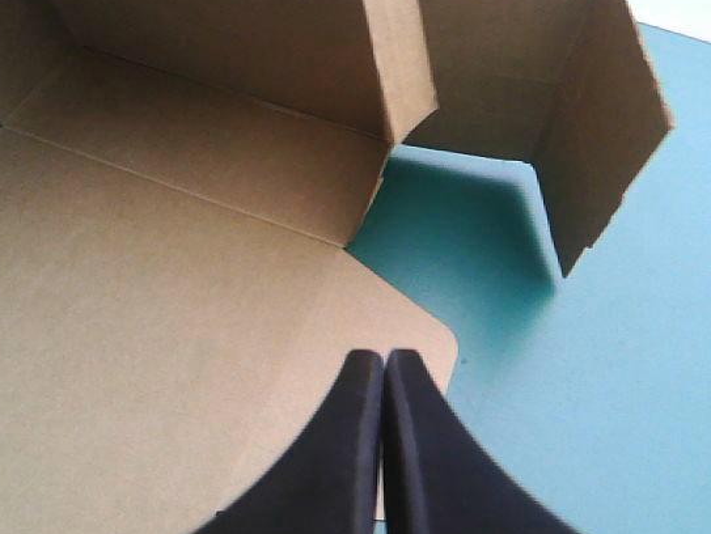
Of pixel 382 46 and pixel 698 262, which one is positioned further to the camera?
pixel 698 262

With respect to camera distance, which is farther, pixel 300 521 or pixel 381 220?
pixel 381 220

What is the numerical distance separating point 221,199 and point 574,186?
0.240m

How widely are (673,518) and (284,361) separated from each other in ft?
0.796

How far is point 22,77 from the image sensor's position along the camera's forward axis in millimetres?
475

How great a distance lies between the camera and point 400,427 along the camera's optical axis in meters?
0.092

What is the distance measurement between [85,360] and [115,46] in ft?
0.796

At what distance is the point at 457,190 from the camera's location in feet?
1.584

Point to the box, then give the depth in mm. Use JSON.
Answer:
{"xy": [156, 335], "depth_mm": 408}

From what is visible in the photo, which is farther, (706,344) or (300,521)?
(706,344)

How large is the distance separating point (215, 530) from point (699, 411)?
1.368 ft

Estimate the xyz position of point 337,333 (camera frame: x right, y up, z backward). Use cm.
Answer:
(-1.2, -4.2, -41.9)

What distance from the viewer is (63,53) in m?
0.497

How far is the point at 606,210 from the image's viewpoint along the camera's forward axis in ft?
1.194

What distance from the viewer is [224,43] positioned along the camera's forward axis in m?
0.440

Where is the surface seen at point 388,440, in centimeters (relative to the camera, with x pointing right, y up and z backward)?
(0.5, -2.6, -10.0)

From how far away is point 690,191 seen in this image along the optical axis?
496mm

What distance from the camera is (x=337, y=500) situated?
74mm
